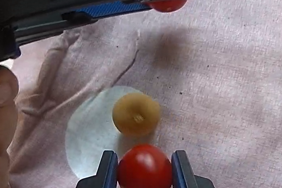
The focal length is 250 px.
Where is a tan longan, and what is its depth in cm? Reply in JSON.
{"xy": [136, 114], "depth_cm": 13.5}
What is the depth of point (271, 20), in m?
0.137
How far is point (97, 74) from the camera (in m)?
0.178
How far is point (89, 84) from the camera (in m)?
0.177
